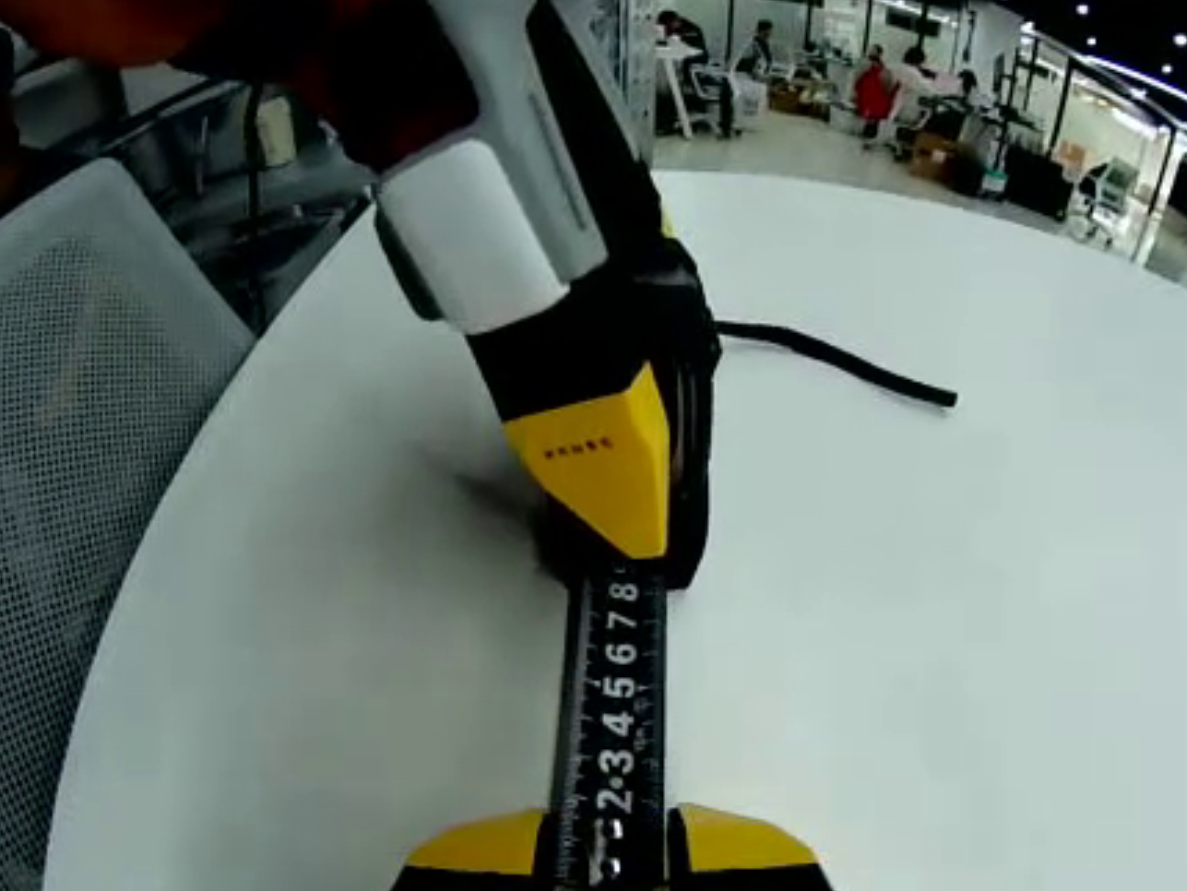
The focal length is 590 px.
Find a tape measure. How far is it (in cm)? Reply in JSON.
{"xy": [612, 706], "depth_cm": 13.2}
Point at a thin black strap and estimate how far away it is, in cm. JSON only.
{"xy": [784, 336], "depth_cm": 26.3}
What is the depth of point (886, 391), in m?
0.246
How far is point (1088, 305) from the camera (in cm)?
36.4
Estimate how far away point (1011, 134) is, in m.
3.010
